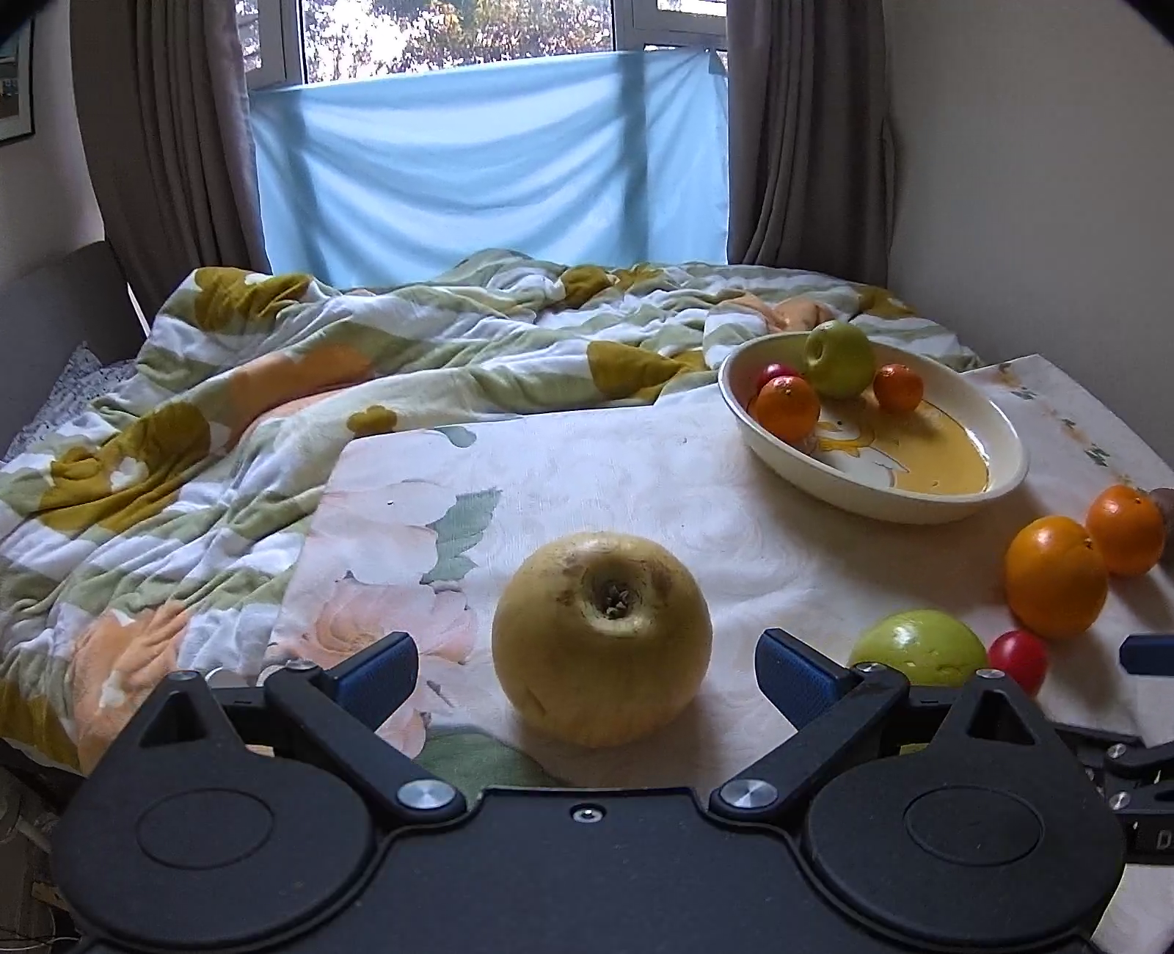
**The yellowish fruit at (601, 624) less wide than 10 centimetres?
[A] Yes [B] No**
[A]

**How far are the yellowish fruit at (601, 624) and the green apple at (931, 647) from each other?
[A] 10.0 centimetres [B] 2.3 centimetres [C] 20.6 centimetres [D] 4.8 centimetres**
[A]

